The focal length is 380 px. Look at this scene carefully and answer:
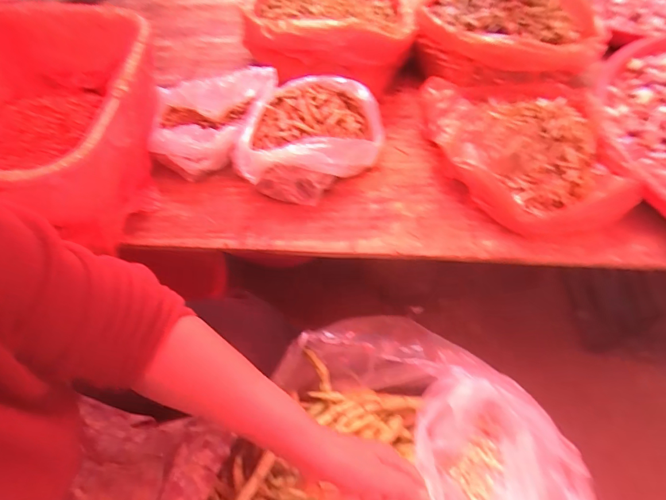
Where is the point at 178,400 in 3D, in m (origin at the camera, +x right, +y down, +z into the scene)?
(-0.145, 0.141, 0.361)

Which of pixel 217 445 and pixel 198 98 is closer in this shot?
pixel 217 445

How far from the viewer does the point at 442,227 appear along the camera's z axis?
552 mm

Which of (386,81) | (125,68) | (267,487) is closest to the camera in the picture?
(267,487)

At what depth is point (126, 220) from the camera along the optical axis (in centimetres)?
54.5

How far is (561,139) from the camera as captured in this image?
548mm

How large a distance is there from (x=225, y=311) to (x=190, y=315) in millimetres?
72

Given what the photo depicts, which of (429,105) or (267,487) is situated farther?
(429,105)

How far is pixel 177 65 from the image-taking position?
0.798 m

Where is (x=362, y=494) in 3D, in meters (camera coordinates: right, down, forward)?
(0.028, 0.231, 0.362)

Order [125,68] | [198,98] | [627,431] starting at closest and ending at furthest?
1. [125,68]
2. [198,98]
3. [627,431]

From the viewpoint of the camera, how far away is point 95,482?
428mm

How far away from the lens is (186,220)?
21.95 inches

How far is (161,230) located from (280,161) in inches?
7.79

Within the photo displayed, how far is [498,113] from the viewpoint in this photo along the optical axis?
611mm

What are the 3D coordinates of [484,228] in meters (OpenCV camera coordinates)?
(0.217, -0.031, 0.551)

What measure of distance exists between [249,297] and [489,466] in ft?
1.275

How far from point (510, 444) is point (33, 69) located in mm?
991

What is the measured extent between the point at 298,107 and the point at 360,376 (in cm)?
42.2

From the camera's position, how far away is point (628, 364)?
2.978ft

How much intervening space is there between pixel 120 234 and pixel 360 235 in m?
0.339

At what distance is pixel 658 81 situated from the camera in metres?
0.689
